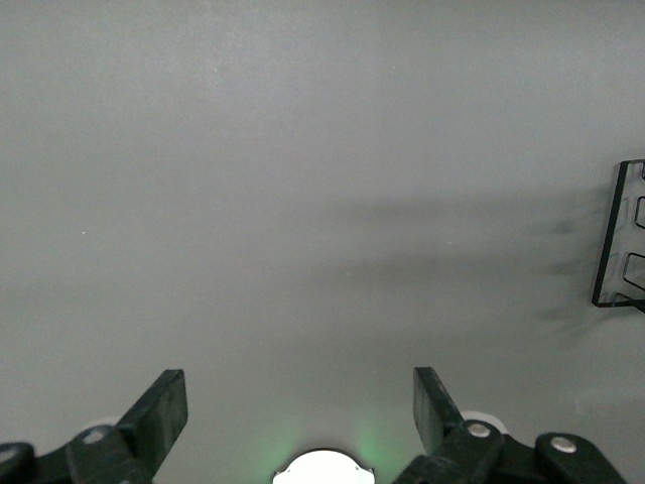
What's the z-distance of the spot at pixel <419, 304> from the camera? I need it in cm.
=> 61.2 centimeters
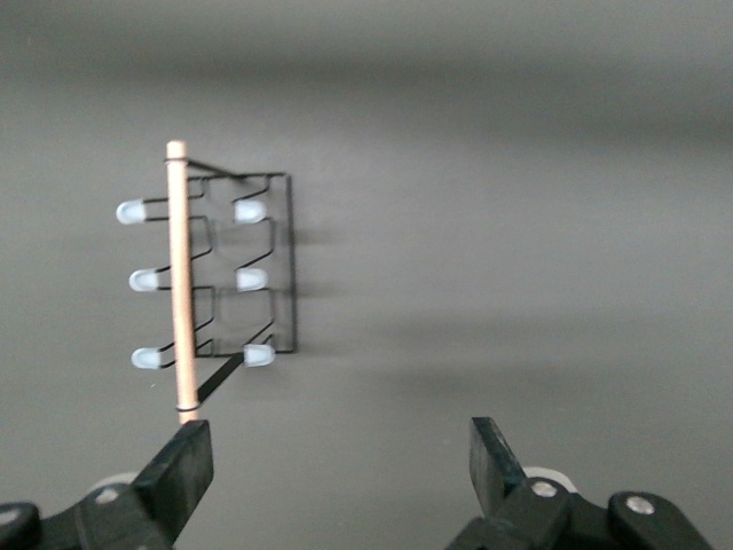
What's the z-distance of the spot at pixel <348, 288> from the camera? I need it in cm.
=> 56.4 centimeters
